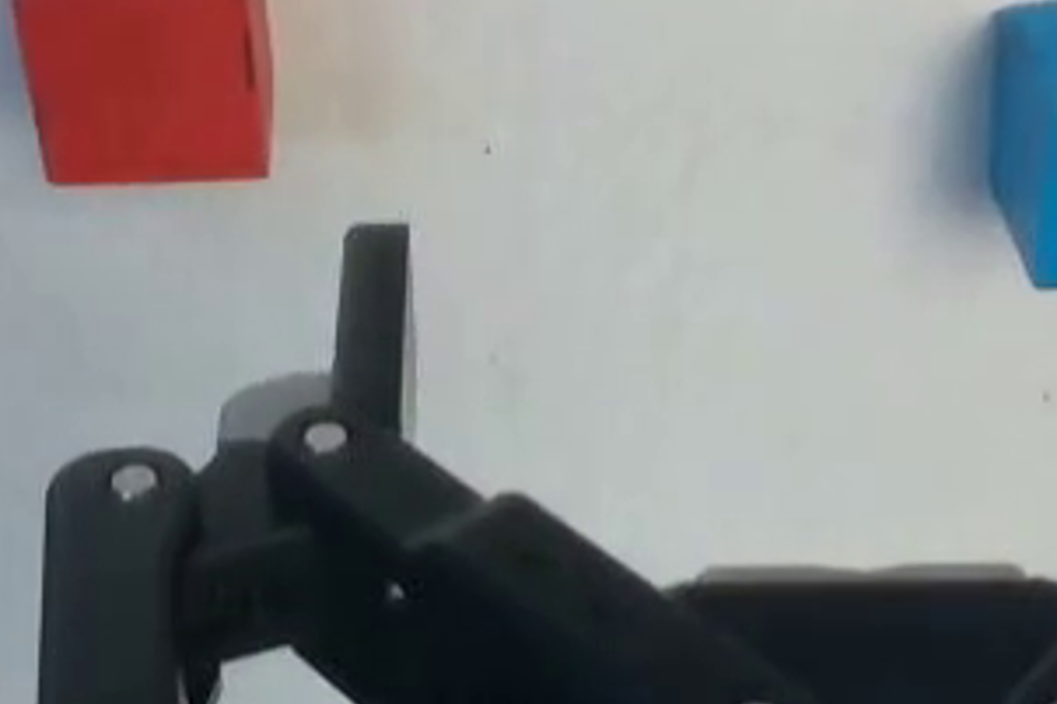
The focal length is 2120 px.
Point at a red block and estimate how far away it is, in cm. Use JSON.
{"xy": [145, 36], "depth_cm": 45.4}
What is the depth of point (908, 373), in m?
0.58
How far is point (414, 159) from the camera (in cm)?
53.4
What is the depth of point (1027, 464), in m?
0.61
